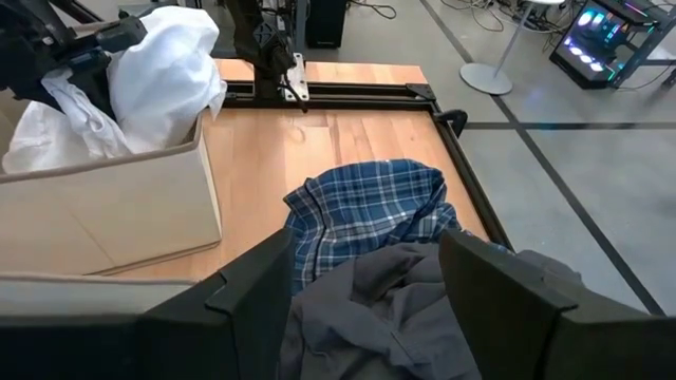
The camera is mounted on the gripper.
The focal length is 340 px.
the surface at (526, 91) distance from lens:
274.3 centimetres
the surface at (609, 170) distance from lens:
222.1 centimetres
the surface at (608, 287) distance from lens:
164.1 centimetres
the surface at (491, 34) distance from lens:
334.0 centimetres
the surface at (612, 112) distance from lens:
268.8 centimetres
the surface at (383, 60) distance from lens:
277.7 centimetres
